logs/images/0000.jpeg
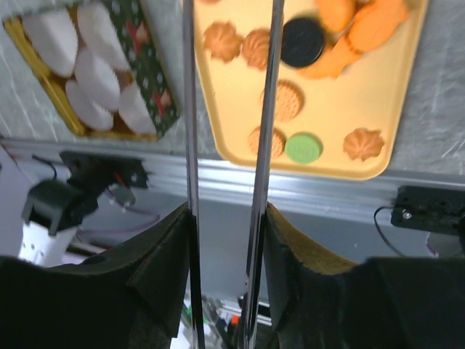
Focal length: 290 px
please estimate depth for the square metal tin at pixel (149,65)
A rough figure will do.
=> ~342 millimeters
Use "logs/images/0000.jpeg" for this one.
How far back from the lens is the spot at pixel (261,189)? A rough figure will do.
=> ~126 millimeters
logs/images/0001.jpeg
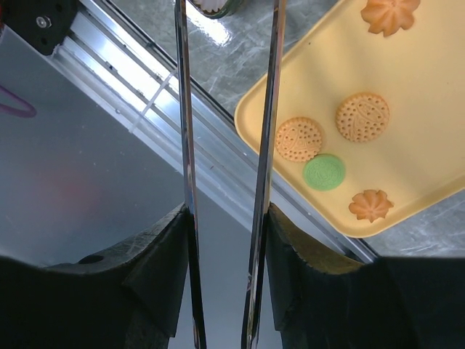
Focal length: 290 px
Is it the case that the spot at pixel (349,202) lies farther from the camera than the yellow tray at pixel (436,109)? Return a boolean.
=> true
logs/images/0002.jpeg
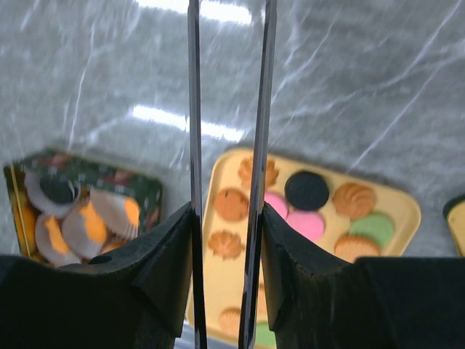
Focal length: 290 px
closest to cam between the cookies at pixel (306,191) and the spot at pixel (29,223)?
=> the cookies at pixel (306,191)
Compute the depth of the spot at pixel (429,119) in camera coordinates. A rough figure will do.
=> ~259 millimeters
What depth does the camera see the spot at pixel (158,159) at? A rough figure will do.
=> ~334 millimeters
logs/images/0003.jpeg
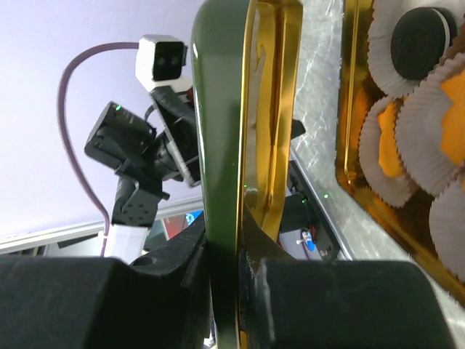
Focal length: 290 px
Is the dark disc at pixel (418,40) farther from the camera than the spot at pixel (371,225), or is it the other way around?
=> the spot at pixel (371,225)
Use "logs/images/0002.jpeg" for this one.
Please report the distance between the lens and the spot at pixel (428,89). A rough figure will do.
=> ~249 millimeters
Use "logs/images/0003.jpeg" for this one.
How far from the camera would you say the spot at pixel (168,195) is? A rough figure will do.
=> ~399 millimeters
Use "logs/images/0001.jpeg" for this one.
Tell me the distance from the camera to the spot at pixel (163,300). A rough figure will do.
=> ~92 millimeters
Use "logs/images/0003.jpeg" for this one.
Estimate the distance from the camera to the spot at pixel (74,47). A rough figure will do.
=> ~512 millimeters
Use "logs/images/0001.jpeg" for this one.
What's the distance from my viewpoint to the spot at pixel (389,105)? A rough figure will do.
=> ~268 millimeters
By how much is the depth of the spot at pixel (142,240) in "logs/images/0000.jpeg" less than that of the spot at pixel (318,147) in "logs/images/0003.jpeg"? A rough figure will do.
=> 342 millimeters
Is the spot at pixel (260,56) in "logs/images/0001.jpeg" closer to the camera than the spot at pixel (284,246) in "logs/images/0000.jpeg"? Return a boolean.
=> false
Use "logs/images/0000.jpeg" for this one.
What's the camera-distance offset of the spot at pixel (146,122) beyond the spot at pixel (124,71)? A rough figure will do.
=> ~58 millimeters
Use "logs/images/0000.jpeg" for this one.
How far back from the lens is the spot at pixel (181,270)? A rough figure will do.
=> ~116 millimeters
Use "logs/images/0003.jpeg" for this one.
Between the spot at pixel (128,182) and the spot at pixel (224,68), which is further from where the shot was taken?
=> the spot at pixel (128,182)
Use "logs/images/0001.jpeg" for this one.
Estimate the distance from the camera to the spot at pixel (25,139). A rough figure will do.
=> ~358 millimeters
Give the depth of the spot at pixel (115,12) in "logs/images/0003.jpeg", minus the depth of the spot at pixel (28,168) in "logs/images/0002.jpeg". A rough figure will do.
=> 167 millimeters
